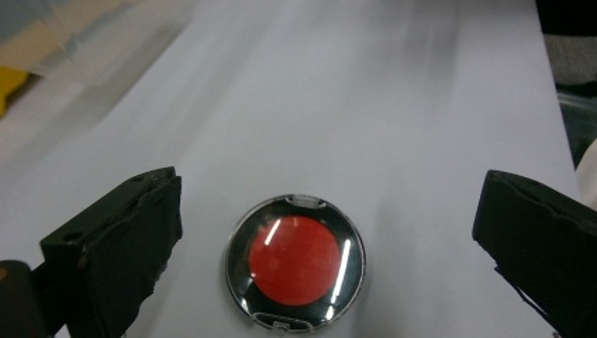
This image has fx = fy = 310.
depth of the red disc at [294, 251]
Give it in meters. About 0.135 m.
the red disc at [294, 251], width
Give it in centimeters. About 3.9 cm across.
